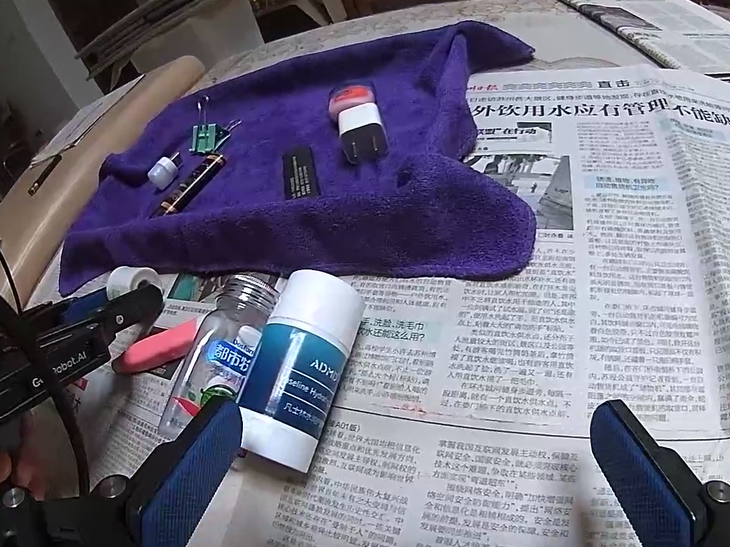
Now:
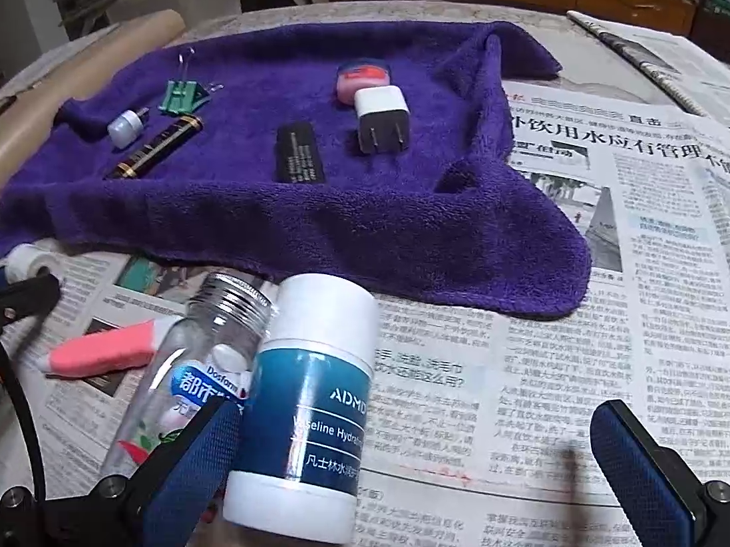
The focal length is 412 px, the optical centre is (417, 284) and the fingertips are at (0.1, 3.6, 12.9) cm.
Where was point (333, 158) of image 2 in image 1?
[328, 172]
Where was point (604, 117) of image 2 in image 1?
[572, 89]
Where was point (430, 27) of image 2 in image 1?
[405, 40]
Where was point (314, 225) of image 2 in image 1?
[303, 230]
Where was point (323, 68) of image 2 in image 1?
[319, 93]
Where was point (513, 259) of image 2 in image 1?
[463, 232]
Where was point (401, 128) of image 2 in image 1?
[377, 138]
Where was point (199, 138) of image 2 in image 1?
[224, 172]
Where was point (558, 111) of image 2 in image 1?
[527, 92]
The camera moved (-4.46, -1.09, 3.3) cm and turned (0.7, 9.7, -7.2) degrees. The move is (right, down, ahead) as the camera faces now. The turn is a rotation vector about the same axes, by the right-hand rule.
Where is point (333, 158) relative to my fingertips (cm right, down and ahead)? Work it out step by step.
Match in image 1: (328, 172)
Lens distortion: small
With the camera's turn undone = (328, 172) rotated by (-0.7, -9.7, 7.2) degrees = (268, 157)
Disparity in x = 268 - 333 = -65 px
Pixels from centre = 268 - 417 = -149 px
Depth = (focal length × move right - pixels from centre × move ahead) / disparity = (412 × (-4.46) - (-149) × 3.3) / (-65) = (-1837.52 - (-491.7)) / (-65) = -1345.82 / (-65) = 20.7 cm
Right of the camera ≈ -4.5 cm
Down from the camera ≈ -6.7 cm
From the fingertips = (right, down, depth) - fingertips = (-4.5, -6.7, 20.7) - (0.1, 3.6, 12.9) = (-4.6, -10.3, 7.8) cm
Between the fingers? no
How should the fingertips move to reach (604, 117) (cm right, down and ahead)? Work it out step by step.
Match in image 1: (572, 89)
Lens distortion: large, but it has little effect on this depth
With the camera's turn undone = (572, 89) rotated by (-0.7, -9.7, 7.2) degrees = (517, 120)
Disparity in x = 517 - 604 = -87 px
Pixels from centre = 517 - 417 = 100 px
Depth = (focal length × move right - pixels from centre × move ahead) / disparity = (412 × (-4.46) - 100 × 3.3) / (-87) = (-1837.52 - 330) / (-87) = -2167.52 / (-87) = 24.9 cm
Right of the camera ≈ 13.1 cm
Down from the camera ≈ -11.7 cm
From the fingertips = (right, down, depth) - fingertips = (13.1, -11.7, 24.9) - (0.1, 3.6, 12.9) = (13.0, -15.3, 12.0) cm
Between the fingers? no
